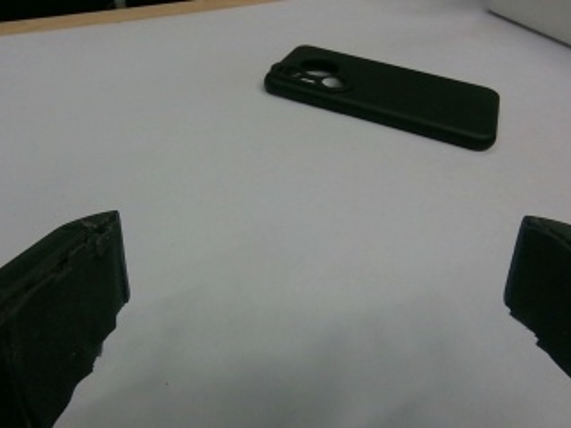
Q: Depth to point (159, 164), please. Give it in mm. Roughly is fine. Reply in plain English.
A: Depth: 223 mm.
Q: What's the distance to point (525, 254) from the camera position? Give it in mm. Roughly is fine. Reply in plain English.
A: Point (525, 254) sits about 85 mm away.
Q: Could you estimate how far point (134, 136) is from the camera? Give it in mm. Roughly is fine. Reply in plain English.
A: Roughly 241 mm from the viewpoint.
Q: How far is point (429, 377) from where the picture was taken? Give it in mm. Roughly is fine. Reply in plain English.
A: Approximately 147 mm.
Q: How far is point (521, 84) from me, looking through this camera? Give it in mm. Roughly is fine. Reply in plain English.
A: 322 mm or so.
